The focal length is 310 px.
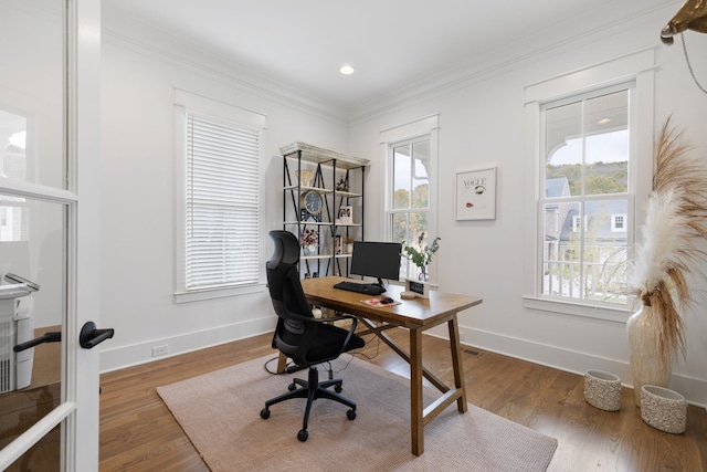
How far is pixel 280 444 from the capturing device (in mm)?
1761

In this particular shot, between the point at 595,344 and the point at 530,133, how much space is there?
1978mm

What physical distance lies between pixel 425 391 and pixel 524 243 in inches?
67.4

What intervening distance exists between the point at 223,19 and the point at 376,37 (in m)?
1.39

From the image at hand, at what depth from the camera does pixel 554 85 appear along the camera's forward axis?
2.87 m

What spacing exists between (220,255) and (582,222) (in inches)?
142

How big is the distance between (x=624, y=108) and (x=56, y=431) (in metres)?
3.84

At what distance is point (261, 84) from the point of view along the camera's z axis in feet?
12.1

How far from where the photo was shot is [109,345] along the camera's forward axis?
270cm

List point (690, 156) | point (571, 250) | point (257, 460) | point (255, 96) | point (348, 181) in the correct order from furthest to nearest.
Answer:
1. point (348, 181)
2. point (255, 96)
3. point (571, 250)
4. point (690, 156)
5. point (257, 460)

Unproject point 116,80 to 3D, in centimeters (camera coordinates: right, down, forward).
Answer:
(-208, -137, 271)

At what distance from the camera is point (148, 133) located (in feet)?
9.50

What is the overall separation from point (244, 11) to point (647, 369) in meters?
4.12

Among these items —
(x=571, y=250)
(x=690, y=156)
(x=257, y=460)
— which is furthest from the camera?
(x=571, y=250)

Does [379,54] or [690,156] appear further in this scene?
[379,54]

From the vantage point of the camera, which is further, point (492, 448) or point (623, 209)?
point (623, 209)

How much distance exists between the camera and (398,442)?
179 centimetres

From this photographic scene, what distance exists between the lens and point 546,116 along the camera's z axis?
118 inches

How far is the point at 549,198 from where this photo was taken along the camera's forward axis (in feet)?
9.62

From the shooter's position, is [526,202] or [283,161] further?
[283,161]

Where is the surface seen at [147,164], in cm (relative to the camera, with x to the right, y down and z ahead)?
(-194, -67, 289)

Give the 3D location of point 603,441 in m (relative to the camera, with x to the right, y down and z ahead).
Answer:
(1.48, 1.21, 1.82)

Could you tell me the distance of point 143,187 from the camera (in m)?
2.87
